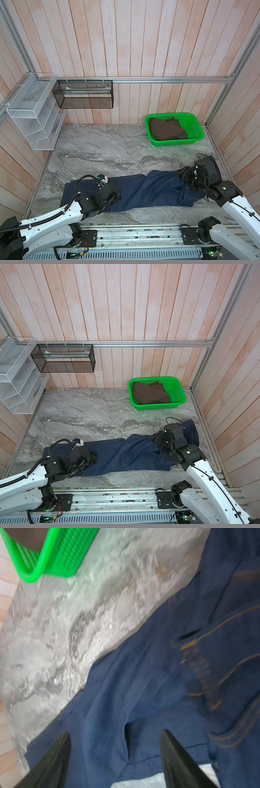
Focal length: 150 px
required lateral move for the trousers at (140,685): right
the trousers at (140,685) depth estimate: 7 in
